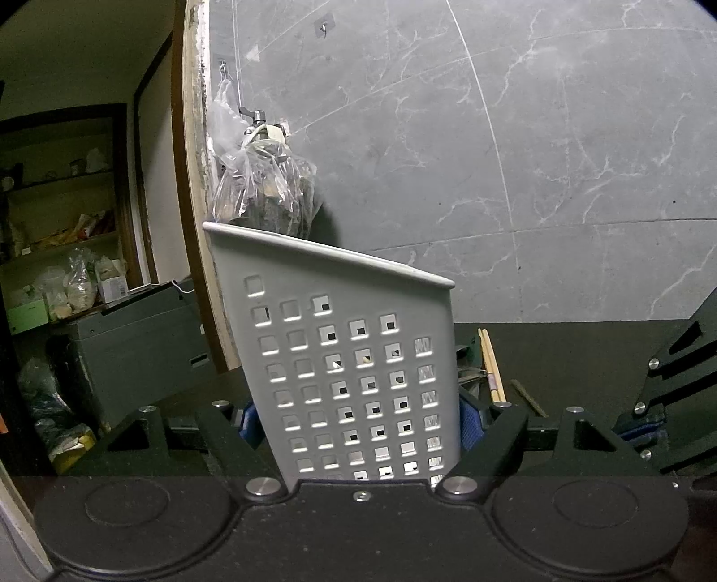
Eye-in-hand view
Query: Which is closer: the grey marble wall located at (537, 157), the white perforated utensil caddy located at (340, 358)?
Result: The white perforated utensil caddy.
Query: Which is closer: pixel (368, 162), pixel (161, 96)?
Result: Pixel (368, 162).
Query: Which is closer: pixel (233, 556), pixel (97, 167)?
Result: Pixel (233, 556).
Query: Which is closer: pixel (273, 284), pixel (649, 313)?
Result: Pixel (273, 284).
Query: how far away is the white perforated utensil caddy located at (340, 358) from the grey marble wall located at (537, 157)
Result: 459 millimeters.
